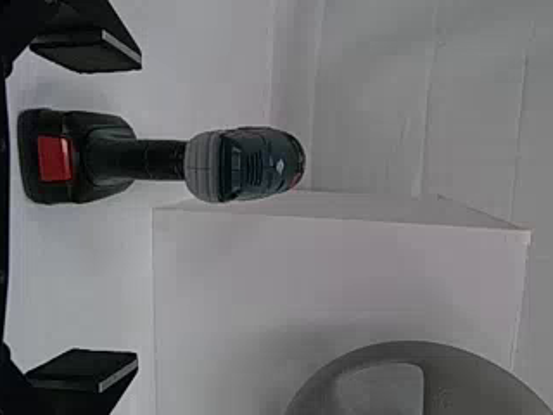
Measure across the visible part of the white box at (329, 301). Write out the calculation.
Real size ≈ 39.8 cm
Opposite edges: (156, 306), (521, 297)
Size in the image = √((521 - 156)² + (306 - 297)²) = 365 px
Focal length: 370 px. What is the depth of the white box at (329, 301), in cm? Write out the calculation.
Depth = focal length × real size / size in the image = 370 × 39.8 / 365 = 40.3 cm
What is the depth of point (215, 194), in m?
0.210
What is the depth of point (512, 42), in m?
0.901
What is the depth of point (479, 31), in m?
0.903
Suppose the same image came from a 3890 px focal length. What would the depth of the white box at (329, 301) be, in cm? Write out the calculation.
Depth = focal length × real size / size in the image = 3890 × 39.8 / 365 = 424.2 cm
